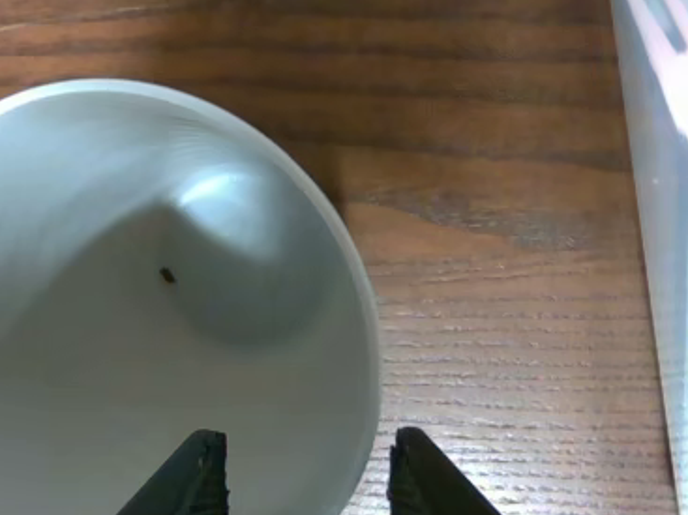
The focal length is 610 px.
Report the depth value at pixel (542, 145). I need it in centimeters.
Close to 15.8 cm.
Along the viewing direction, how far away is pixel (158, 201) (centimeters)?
I'd estimate 15.4 cm.
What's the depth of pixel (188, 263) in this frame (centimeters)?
About 16.1 cm from the camera.
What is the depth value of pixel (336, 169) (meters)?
Pixel (336, 169) sits about 0.162 m away.
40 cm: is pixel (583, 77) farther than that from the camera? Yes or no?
no
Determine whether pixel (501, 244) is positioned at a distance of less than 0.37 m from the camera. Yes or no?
yes
